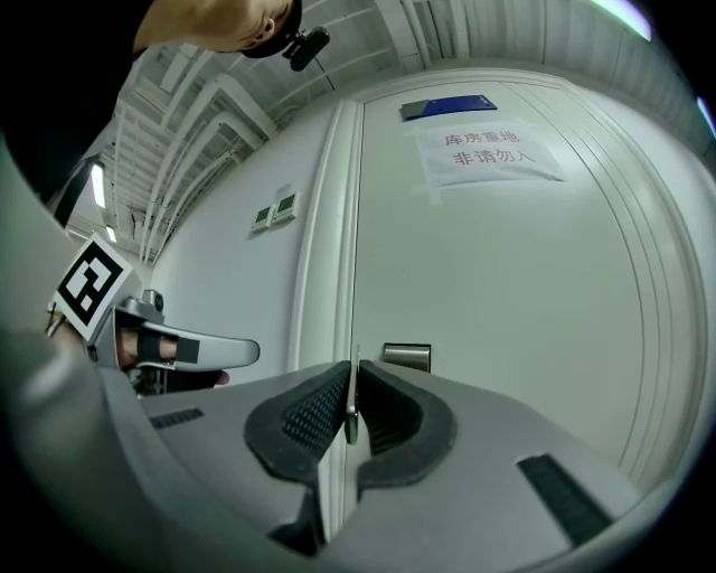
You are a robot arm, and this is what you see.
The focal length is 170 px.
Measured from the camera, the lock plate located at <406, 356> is 226 millimetres away.
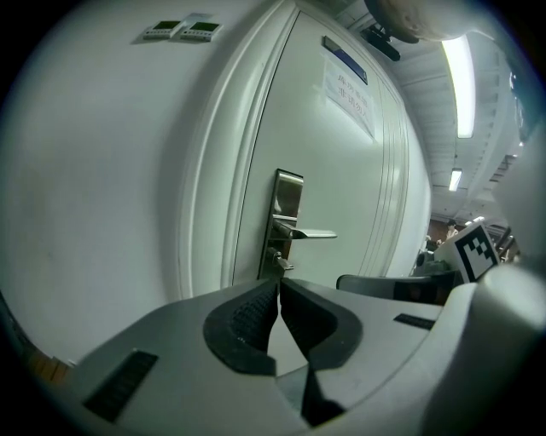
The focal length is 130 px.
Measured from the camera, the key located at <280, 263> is 298 millimetres away.
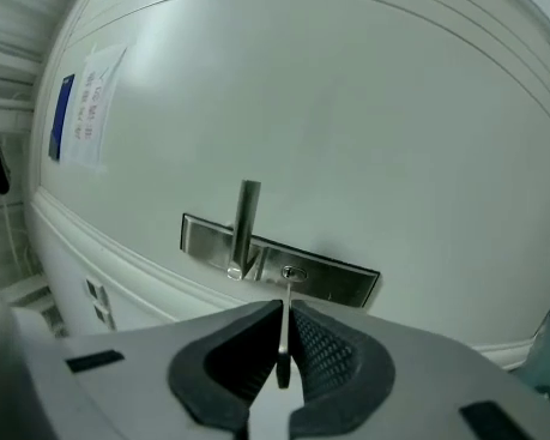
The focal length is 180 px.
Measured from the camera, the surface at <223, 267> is 285 millimetres away.
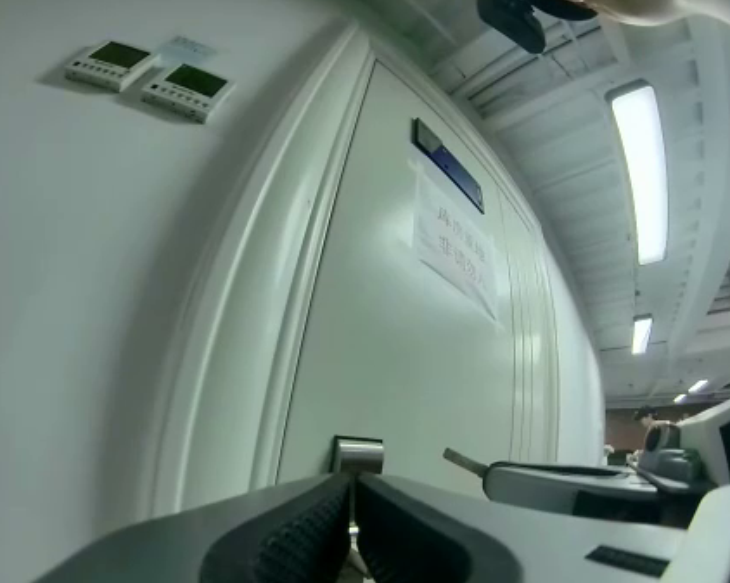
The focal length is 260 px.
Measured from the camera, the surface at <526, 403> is 614 millimetres away.
